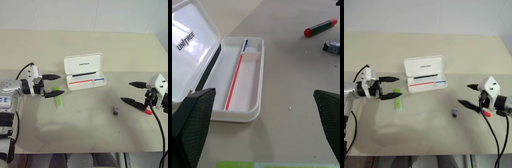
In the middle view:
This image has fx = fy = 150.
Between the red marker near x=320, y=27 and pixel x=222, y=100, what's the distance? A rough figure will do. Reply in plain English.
Around 30 cm, point to point.
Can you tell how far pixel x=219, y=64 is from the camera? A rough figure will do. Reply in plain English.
Maybe 27 cm.
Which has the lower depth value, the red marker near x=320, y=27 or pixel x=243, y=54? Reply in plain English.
Pixel x=243, y=54 is nearer the lens.
